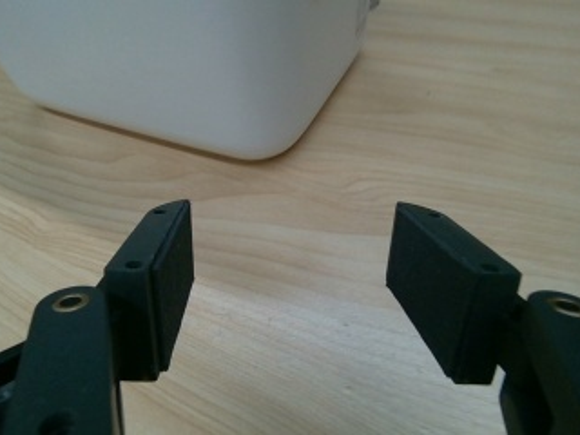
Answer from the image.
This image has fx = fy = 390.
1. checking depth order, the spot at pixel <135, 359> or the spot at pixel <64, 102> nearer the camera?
the spot at pixel <135, 359>
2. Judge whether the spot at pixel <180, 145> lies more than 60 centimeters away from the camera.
no
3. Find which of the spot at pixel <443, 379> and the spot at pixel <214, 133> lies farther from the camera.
the spot at pixel <214, 133>
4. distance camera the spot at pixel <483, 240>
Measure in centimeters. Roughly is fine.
20 centimeters
